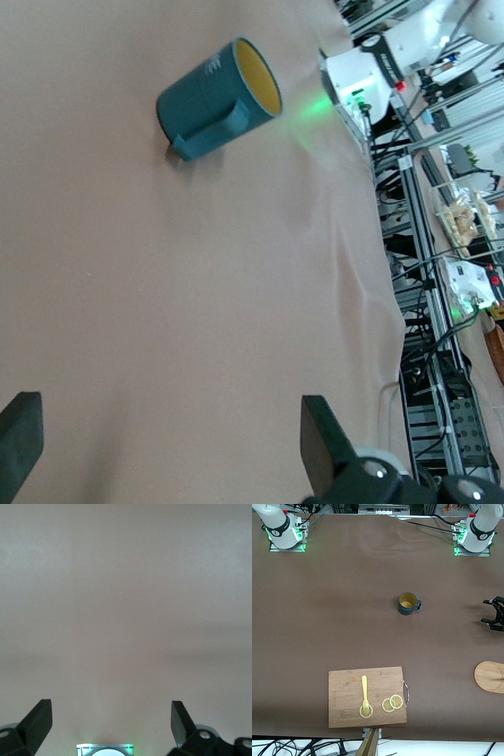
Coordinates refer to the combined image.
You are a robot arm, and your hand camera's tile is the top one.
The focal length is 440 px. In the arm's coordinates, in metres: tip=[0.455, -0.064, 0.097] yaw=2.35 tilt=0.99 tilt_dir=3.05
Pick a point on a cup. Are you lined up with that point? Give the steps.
Cup: at (214, 103)
Where the gripper would land if lowered vertically: (26, 422)
Gap right in the picture ~ 0.100 m
Gap up in the picture ~ 0.259 m
Picture right, in the arm's axes = (cos(yaw), sin(yaw)) = (cos(2.35), sin(2.35)) = (-0.703, 0.711)
Picture up, in the arm's axes = (-sin(yaw), cos(yaw)) = (-0.711, -0.703)
Move = gap right * picture right + gap up * picture up = 0.100 * (-0.703, 0.711) + 0.259 * (-0.711, -0.703) = (-0.254, -0.111) m
New position = tip + move = (0.455, -0.064) + (-0.254, -0.111) = (0.201, -0.175) m
Distance to move = sqrt((-0.254)**2 + (-0.111)**2) = 0.277 m
Lined up (within 0.02 m)? 0.277 >= 0.02, so no
